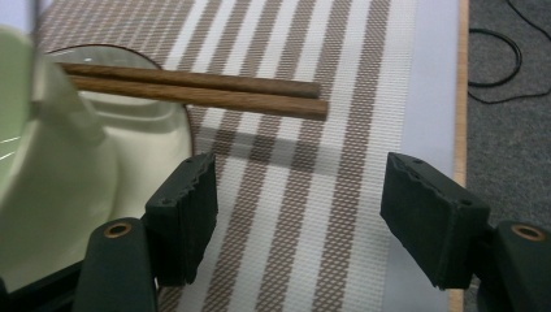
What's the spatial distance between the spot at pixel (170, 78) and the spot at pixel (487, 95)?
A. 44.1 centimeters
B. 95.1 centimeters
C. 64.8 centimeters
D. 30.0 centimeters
B
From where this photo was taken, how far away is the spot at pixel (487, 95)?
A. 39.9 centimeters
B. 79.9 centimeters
B
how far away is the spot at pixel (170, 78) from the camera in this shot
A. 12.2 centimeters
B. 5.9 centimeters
A
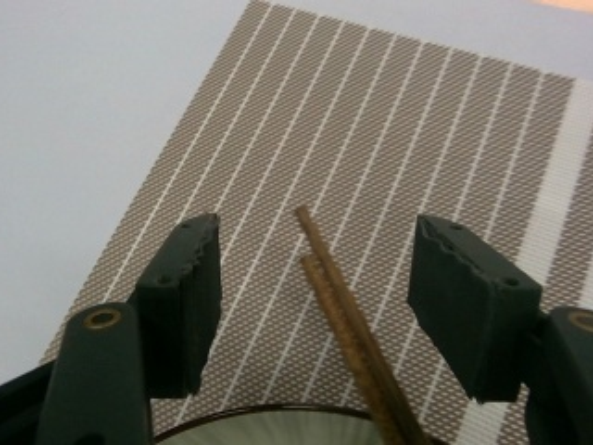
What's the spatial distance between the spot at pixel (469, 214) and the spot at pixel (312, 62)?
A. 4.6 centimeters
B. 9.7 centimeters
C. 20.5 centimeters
B
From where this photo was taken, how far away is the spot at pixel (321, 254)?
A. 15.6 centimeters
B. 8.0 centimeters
A
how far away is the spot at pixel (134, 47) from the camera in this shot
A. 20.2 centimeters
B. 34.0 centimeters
A
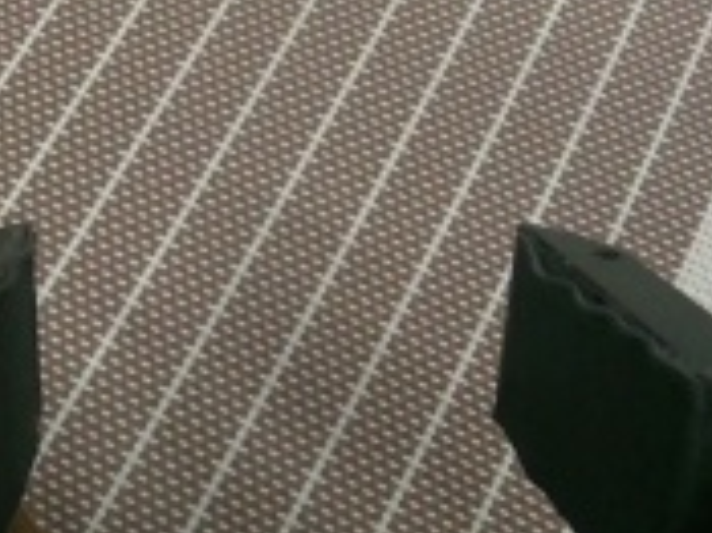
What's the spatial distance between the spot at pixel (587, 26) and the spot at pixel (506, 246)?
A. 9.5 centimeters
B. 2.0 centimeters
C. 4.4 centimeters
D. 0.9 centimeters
C
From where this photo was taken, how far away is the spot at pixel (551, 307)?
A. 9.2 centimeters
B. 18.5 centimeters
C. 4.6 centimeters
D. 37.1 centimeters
A
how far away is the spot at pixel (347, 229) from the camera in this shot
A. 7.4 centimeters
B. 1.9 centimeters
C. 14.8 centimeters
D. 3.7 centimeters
C
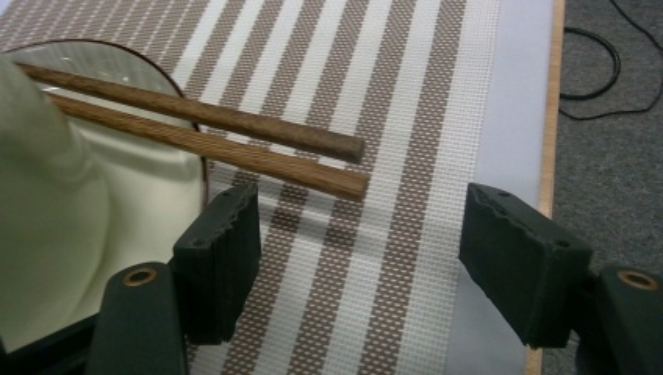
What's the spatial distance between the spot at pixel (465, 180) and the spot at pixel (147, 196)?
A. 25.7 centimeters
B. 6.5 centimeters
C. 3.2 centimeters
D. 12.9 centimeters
D
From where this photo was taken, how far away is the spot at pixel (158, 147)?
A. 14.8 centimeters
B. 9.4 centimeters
A
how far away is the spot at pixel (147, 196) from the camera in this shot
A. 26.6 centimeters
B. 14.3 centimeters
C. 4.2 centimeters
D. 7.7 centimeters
B
